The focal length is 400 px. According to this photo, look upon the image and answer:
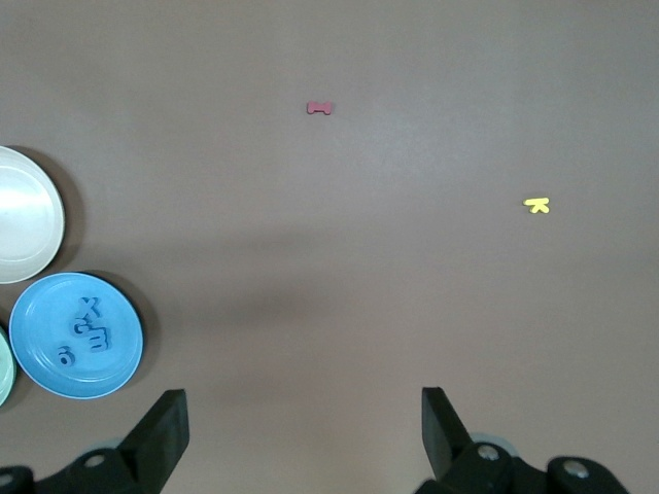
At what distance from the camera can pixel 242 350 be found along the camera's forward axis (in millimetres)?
613

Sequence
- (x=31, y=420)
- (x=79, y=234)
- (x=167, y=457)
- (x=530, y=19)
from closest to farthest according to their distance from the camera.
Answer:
(x=167, y=457), (x=530, y=19), (x=79, y=234), (x=31, y=420)

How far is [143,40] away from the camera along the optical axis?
547mm

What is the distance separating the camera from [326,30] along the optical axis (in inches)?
21.34

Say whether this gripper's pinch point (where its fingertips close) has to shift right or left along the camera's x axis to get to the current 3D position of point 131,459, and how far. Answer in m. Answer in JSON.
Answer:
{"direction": "left", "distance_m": 0.046}

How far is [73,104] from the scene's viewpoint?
0.561 meters

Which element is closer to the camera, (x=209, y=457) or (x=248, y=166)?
(x=248, y=166)

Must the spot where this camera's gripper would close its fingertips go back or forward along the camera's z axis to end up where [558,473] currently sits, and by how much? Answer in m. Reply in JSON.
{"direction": "back", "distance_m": 0.069}

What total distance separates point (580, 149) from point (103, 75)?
26.86 inches

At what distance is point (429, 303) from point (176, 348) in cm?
39.4

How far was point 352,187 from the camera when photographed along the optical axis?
1.885ft

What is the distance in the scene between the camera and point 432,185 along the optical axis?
57.3cm

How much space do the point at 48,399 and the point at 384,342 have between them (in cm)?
54.1

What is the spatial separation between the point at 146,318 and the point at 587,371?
26.98 inches

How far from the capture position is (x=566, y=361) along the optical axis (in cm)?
61.1

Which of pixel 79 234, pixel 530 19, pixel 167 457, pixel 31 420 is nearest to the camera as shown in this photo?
pixel 167 457

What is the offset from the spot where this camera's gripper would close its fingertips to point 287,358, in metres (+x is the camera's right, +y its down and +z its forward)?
(-0.057, 0.110, 0.451)

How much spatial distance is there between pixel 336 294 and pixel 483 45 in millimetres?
406

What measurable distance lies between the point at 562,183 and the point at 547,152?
1.99 inches

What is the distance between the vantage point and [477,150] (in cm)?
56.5

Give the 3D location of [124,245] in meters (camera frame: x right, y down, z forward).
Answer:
(-0.309, -0.005, 0.590)

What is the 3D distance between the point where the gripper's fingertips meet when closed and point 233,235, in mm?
450

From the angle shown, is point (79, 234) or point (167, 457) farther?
point (79, 234)

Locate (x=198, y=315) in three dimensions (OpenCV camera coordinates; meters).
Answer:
(-0.203, 0.102, 0.606)

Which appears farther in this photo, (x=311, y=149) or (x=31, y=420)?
(x=31, y=420)

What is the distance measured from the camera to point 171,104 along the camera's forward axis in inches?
22.01

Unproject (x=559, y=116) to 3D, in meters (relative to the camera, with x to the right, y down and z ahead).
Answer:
(0.321, -0.186, 0.556)
